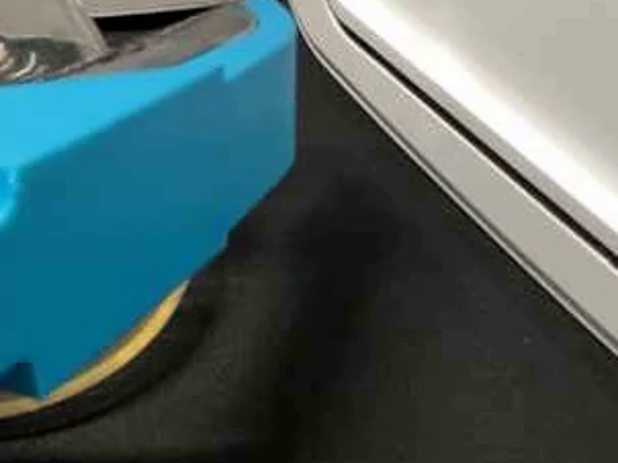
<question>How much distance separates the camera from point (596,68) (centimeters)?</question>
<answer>about 19 cm</answer>
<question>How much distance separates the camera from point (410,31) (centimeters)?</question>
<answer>about 25 cm</answer>
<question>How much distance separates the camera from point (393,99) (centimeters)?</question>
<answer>about 26 cm</answer>
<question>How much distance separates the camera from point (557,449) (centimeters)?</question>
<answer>about 19 cm</answer>
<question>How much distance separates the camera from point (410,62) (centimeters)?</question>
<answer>about 24 cm</answer>
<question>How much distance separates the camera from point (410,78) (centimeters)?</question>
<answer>about 25 cm</answer>
